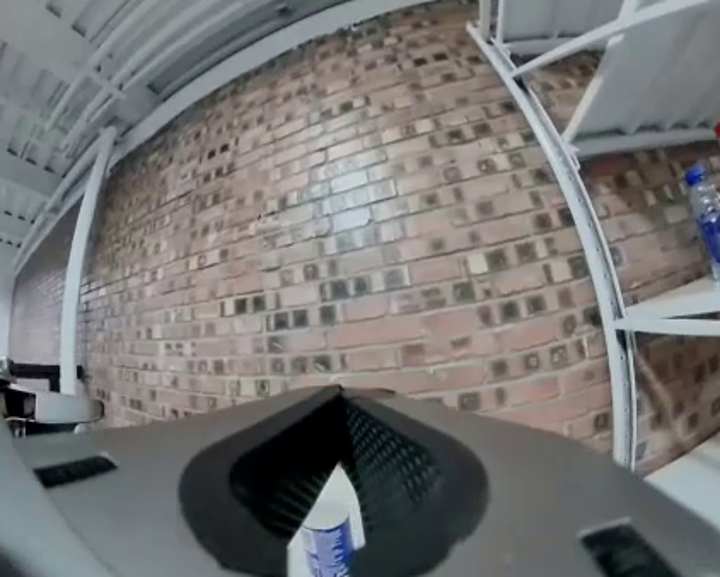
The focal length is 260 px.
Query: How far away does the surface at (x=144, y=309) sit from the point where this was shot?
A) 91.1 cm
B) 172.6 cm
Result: A
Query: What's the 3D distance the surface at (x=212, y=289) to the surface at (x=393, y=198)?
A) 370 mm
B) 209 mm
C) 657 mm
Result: C
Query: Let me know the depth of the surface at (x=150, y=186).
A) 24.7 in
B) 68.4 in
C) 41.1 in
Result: C
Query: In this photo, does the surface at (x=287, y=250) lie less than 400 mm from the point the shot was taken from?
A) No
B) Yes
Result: A
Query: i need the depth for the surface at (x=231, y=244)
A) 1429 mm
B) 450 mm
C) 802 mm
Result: C
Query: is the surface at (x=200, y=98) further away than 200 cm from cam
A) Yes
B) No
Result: B
